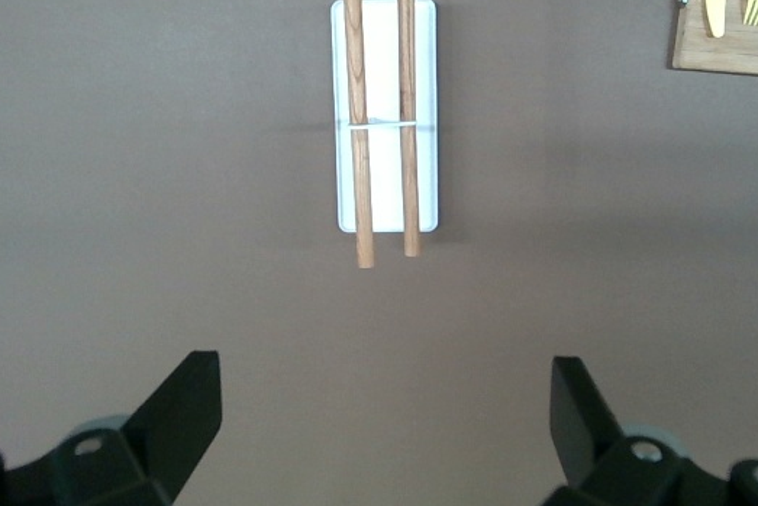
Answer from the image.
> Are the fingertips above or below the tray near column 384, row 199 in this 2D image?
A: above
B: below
B
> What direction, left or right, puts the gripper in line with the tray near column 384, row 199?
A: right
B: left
B
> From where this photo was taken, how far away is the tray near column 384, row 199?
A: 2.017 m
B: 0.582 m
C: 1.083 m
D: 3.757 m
B
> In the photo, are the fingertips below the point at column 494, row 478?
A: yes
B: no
B
